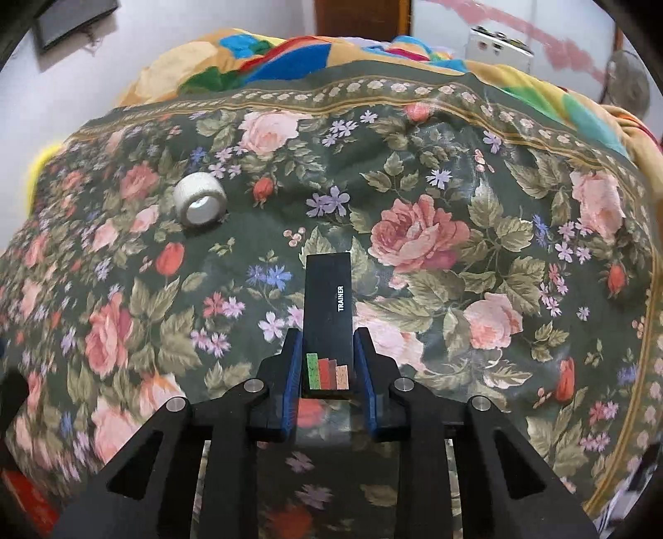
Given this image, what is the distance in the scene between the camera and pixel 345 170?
157 mm

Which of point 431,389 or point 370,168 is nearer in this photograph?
point 431,389

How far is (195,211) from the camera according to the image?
0.160m

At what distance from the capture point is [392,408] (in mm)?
70

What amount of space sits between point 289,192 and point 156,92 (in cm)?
40.5

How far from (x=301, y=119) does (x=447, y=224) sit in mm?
139

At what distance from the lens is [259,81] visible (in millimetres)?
217

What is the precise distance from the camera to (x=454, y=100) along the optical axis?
13.3 cm

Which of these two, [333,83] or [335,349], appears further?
[333,83]

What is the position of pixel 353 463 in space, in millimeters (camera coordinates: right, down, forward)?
(14, 87, 94)

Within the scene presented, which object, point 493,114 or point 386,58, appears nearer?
point 493,114

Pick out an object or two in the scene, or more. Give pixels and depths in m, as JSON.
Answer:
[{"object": "small white tape roll", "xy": [200, 205], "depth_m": 0.158}, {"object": "dark green floral bedspread", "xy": [477, 175], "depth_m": 0.127}, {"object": "flat black packet", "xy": [327, 306], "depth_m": 0.127}]

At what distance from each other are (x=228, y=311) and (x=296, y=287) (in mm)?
42

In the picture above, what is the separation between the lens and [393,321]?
12.8 centimetres

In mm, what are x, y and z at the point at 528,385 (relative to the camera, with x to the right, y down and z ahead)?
(112, 61, 95)

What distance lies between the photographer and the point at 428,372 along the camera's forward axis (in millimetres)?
113

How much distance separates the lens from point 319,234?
0.161 m

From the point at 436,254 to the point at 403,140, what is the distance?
0.077 meters
